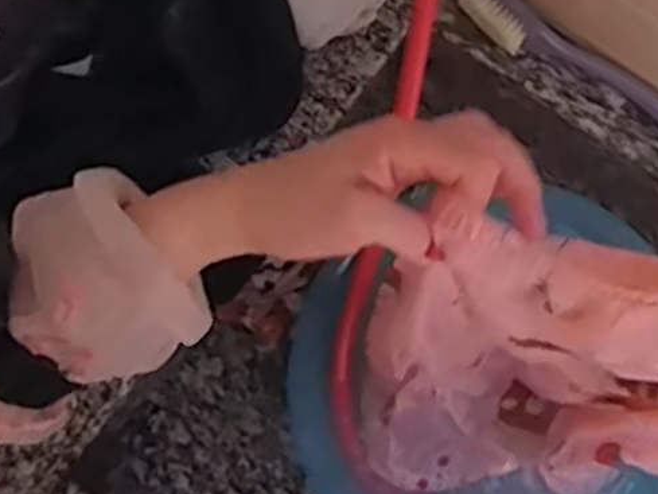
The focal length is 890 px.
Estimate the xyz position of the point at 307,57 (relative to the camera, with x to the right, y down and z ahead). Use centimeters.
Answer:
(-1.6, -16.4, 75.9)

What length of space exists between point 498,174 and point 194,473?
0.56 m

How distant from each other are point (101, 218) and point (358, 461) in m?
0.42

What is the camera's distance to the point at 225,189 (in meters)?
0.41

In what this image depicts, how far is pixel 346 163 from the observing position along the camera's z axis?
1.279ft

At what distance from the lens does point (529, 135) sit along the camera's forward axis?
0.89 meters

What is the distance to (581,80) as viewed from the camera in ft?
2.46

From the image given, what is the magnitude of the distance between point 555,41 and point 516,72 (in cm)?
4.3

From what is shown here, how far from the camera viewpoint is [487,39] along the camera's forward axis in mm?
757

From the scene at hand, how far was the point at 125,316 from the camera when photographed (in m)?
0.41

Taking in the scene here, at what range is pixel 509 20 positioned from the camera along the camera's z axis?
731mm

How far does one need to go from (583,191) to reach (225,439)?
17.17 inches

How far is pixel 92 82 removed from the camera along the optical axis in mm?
648

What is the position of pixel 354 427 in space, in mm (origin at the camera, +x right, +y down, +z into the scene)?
(25, 152, 771)

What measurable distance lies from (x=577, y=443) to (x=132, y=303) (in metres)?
0.41

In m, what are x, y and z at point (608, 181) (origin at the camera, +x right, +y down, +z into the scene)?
(0.276, -0.065, 0.851)

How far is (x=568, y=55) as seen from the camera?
0.74 meters
